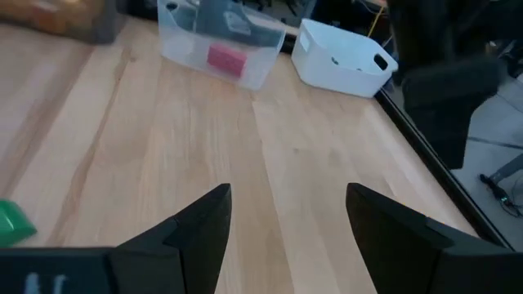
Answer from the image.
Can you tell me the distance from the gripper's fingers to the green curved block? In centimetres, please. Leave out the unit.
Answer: 19.0
